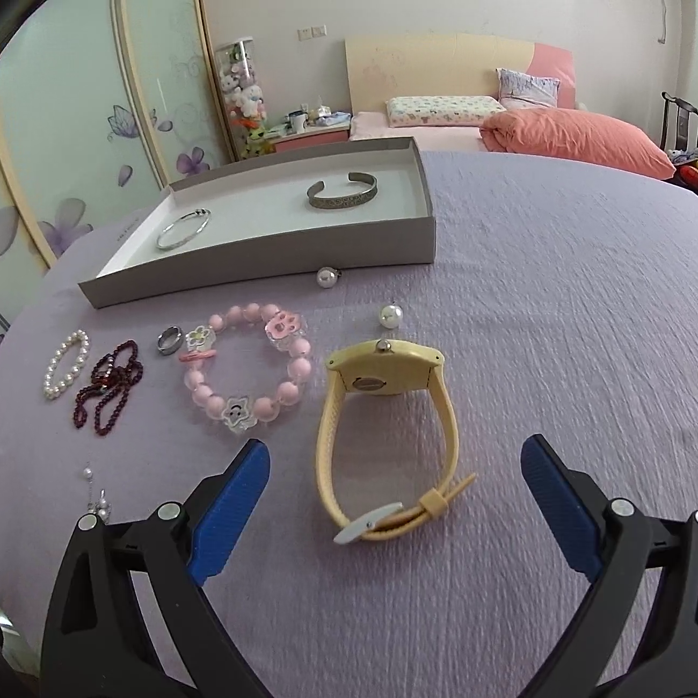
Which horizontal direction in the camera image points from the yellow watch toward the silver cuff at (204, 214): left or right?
left
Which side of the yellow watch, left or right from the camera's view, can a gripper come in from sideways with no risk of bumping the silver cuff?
right
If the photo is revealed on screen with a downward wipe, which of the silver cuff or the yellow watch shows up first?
the silver cuff
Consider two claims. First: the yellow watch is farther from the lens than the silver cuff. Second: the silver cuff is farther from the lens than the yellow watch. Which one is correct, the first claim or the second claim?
the second claim
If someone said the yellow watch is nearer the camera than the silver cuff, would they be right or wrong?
right
